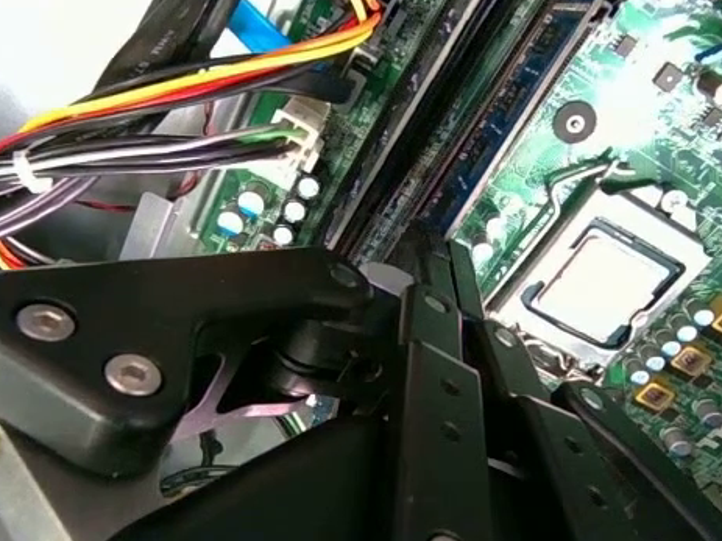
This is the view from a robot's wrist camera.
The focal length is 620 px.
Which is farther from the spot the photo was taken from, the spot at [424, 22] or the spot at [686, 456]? spot at [686, 456]
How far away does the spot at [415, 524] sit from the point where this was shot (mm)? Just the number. 66
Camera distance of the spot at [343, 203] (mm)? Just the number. 181
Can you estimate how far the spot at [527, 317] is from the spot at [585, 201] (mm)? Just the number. 43
